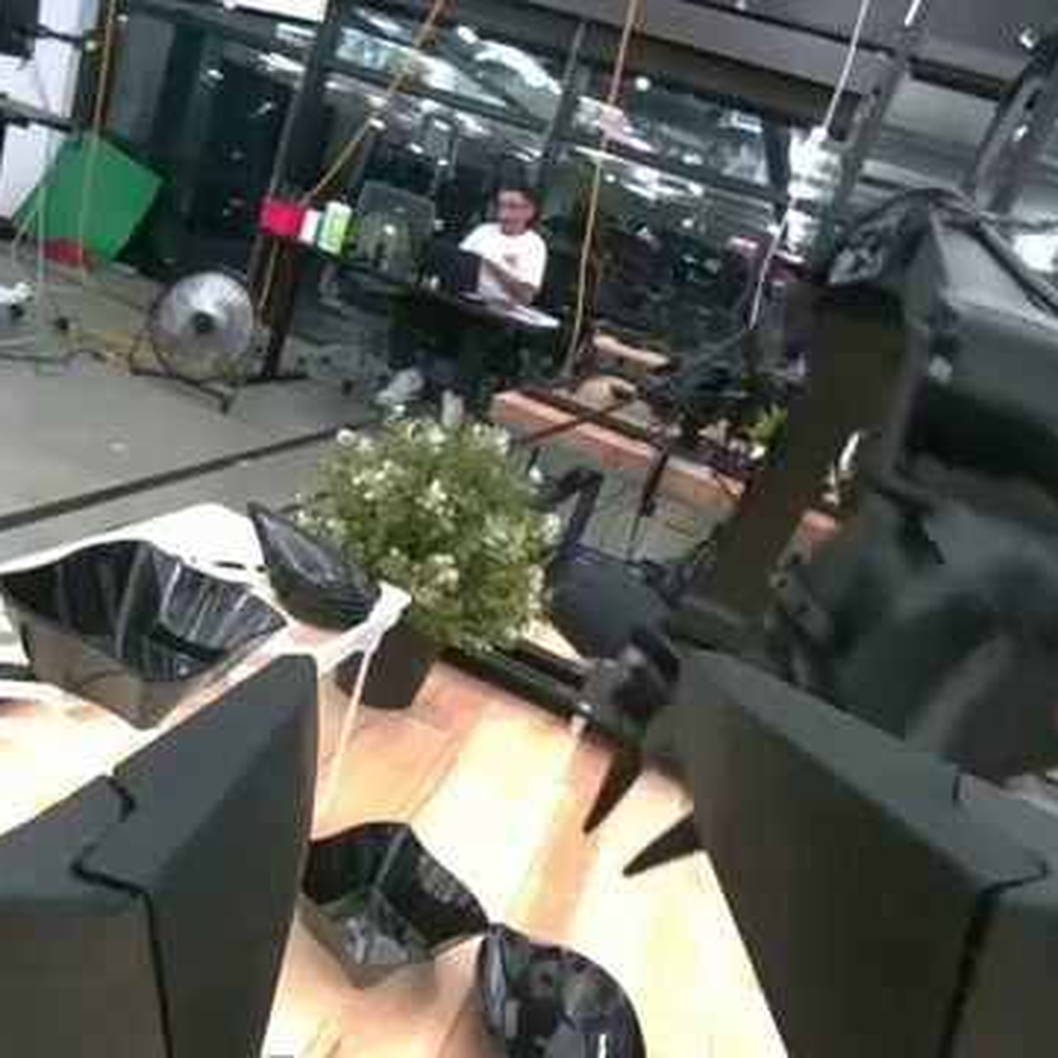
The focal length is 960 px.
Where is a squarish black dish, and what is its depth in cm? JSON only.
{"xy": [133, 627], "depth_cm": 38.6}
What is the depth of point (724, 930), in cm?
56.7
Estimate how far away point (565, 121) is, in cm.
390.4
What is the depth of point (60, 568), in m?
0.378
